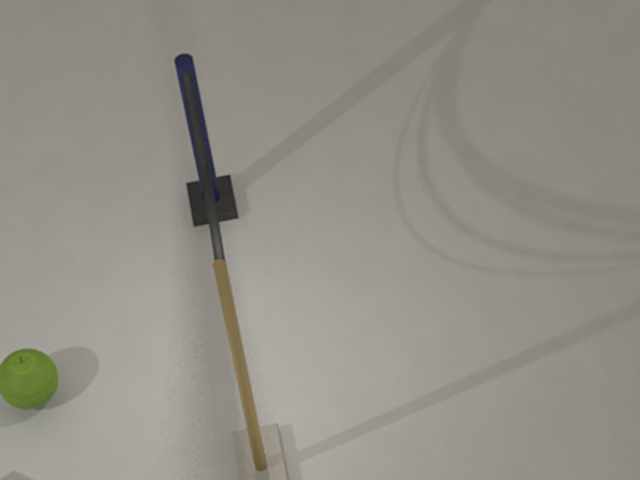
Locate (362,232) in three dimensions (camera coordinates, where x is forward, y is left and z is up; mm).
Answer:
(2515, -54, 10)

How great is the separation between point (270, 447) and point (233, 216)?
367mm

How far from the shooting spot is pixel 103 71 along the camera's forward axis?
274.1 centimetres

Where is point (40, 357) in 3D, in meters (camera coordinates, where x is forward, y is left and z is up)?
(2.356, 0.334, -0.141)

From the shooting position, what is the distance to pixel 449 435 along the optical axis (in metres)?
2.308

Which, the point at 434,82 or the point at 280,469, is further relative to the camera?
the point at 434,82

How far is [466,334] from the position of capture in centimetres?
239.8

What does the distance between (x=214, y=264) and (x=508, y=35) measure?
861 mm

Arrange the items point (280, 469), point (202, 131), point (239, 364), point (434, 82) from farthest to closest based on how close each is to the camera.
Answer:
point (434, 82) > point (202, 131) > point (280, 469) > point (239, 364)

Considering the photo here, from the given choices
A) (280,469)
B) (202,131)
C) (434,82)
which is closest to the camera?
(280,469)

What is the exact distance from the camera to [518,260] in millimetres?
2464

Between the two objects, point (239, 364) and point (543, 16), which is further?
point (543, 16)

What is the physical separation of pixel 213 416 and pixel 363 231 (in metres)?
0.330

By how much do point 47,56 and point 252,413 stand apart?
795 millimetres

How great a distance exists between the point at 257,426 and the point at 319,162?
0.498m

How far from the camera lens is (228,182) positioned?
256.9 cm

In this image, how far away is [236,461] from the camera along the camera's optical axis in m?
2.294

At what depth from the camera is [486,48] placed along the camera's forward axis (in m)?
2.703

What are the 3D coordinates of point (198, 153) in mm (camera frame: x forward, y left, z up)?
(2328, 144, 102)

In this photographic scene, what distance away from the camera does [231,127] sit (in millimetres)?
2652

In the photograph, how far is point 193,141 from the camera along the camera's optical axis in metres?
2.460

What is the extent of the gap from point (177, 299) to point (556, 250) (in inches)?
18.87

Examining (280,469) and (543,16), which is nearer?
(280,469)
